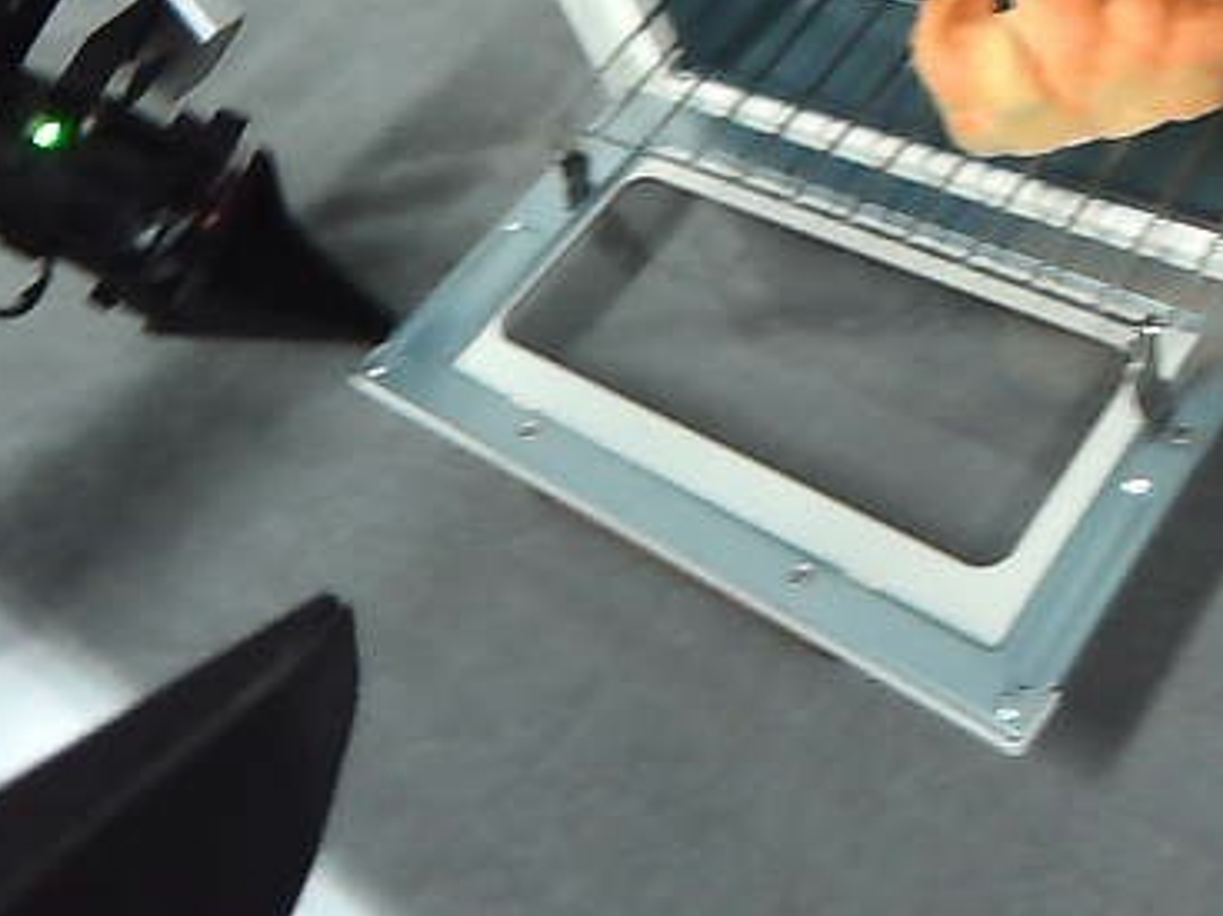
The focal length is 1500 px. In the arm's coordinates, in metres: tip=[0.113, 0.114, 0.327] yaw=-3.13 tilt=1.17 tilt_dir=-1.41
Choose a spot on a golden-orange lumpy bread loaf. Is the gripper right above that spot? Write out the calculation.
Golden-orange lumpy bread loaf: at (1108, 48)
Where the gripper would land: below the picture
Error right in the picture ~ 0.033 m
Error up in the picture ~ 0.298 m
Picture right, in the arm's axes = (cos(yaw), sin(yaw)) = (cos(-3.13), sin(-3.13)) = (-1.000, -0.012)
Picture up, in the arm's axes = (-sin(yaw), cos(yaw)) = (0.012, -1.000)
Move = error right * picture right + error up * picture up = 0.033 * (-1.000, -0.012) + 0.298 * (0.012, -1.000) = (-0.029, -0.298) m
Goal = tip + move = (0.113, 0.114) + (-0.029, -0.298) = (0.084, -0.184) m
Distance to move = sqrt((-0.029)**2 + (-0.298)**2) = 0.299 m
Lined up (within 0.02 m)? 0.299 >= 0.02, so no
